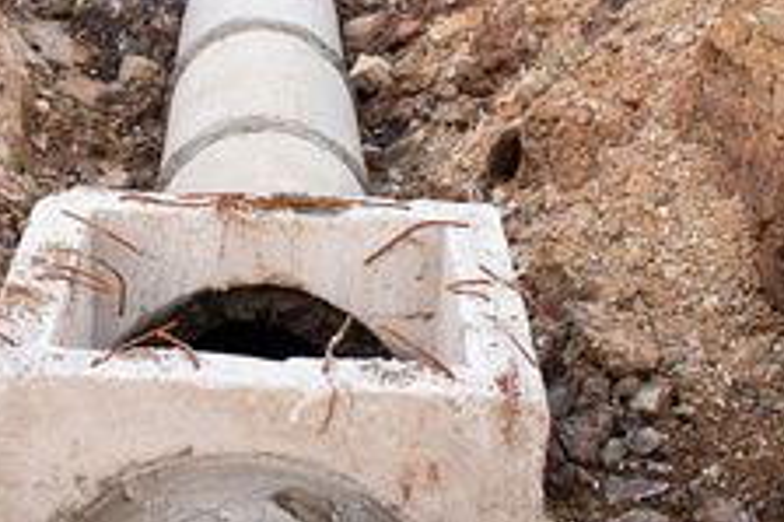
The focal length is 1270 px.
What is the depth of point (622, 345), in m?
4.320
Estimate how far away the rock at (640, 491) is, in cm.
400.0
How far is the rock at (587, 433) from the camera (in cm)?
415.6
